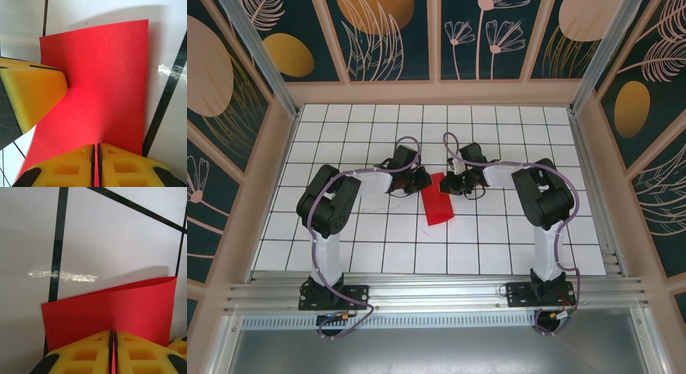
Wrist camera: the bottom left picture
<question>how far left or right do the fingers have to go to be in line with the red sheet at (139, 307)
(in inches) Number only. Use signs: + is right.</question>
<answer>0.7</answer>
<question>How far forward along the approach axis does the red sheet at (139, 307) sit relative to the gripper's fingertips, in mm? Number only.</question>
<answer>16</answer>
